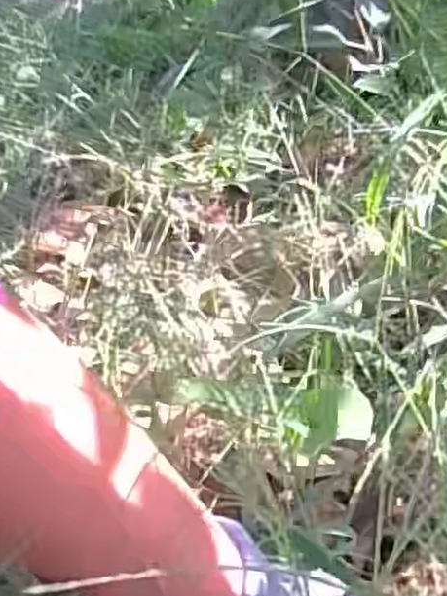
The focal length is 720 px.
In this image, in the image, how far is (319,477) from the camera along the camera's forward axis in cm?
59.7

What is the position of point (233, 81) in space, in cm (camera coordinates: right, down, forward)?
(1.5, -32.6, 106.2)

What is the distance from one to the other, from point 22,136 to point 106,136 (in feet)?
0.45

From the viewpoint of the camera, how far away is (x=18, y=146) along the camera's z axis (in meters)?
1.10

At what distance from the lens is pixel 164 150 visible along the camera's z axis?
1.04 m

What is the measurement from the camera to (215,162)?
40.78 inches

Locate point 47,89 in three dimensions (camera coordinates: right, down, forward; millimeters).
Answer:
(-296, -354, 1209)

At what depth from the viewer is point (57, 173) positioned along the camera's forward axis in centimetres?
108.1

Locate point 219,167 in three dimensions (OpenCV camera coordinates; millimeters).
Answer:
(-5, -195, 1054)

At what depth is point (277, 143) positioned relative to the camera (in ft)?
3.43

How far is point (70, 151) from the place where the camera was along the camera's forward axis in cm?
108.4

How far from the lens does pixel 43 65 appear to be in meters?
1.21

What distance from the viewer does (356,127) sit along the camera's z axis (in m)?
1.12

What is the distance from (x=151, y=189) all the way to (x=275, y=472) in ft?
1.72
